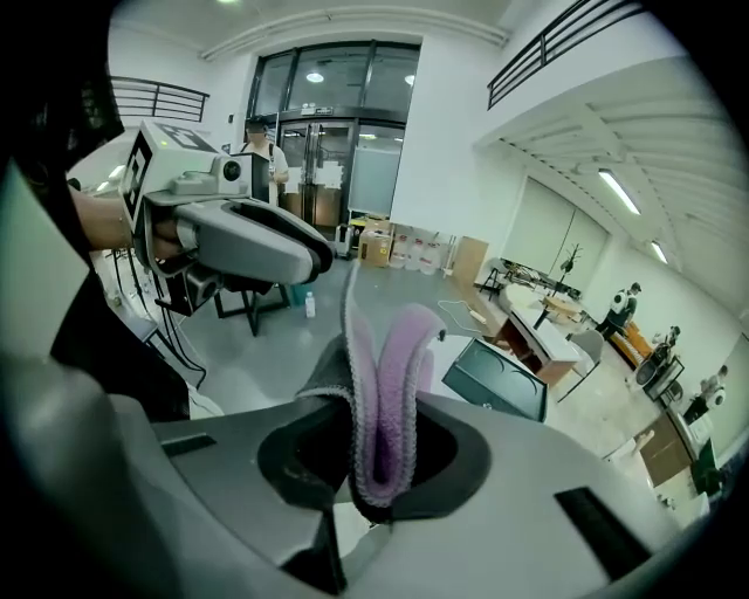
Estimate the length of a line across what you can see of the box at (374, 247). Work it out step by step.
Physical size: about 45.9 cm
Endpoints: (360, 246), (389, 250)
Apparent size = sqrt((389 - 360)^2 + (250 - 246)^2) = 29 px
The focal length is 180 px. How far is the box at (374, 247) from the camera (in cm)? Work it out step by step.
Distance = focal length * physical size / apparent size = 180 * 45.9 / 29 = 284.9 cm
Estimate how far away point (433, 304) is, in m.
2.100
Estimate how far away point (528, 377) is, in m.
0.359
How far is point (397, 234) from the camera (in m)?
2.858
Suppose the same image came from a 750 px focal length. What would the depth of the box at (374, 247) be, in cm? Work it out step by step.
Distance = focal length * physical size / apparent size = 750 * 45.9 / 29 = 1187.1 cm
